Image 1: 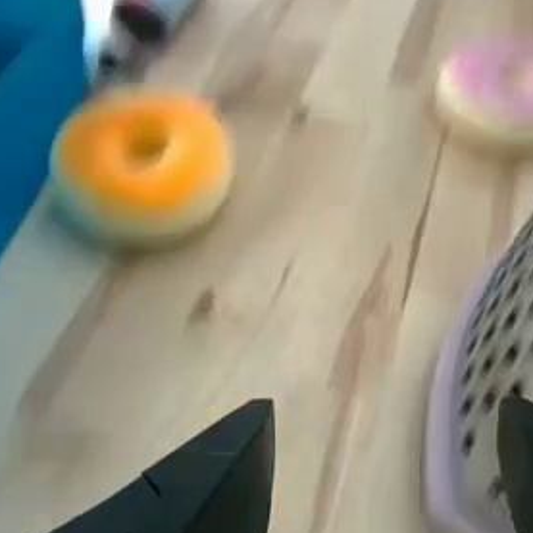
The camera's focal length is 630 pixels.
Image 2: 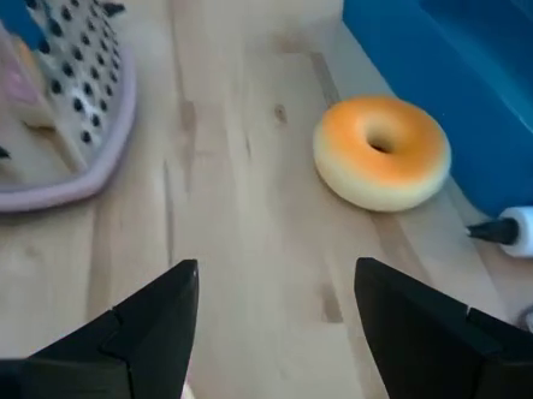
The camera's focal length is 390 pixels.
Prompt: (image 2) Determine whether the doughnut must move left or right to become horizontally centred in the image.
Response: left

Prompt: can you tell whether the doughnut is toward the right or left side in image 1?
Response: left

